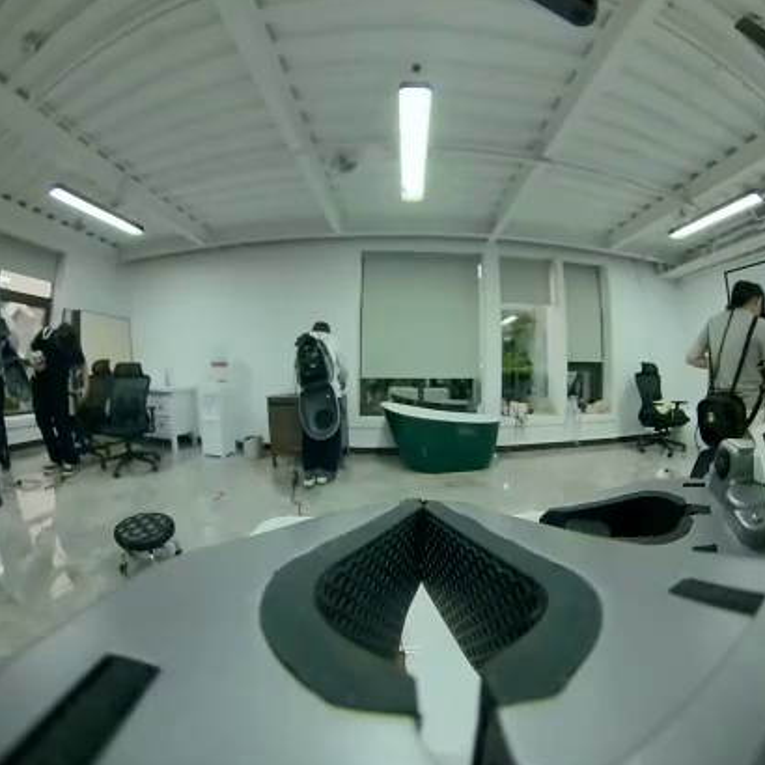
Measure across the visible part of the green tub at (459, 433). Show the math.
Actual span ≈ 112.6 cm
Opposite edges: (390, 434), (495, 448)
Span in pixels = √((495 - 390)² + (448 - 434)²) = 106 px
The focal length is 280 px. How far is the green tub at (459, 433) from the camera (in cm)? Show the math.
Distance = focal length · actual span / span in pixels = 280 · 112.6 / 106 = 297.4 cm
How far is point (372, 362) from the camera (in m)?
3.551
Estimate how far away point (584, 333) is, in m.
3.727
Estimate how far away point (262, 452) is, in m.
3.111
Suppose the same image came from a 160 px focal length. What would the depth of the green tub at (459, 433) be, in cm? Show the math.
Distance = focal length · actual span / span in pixels = 160 · 112.6 / 106 = 170.0 cm
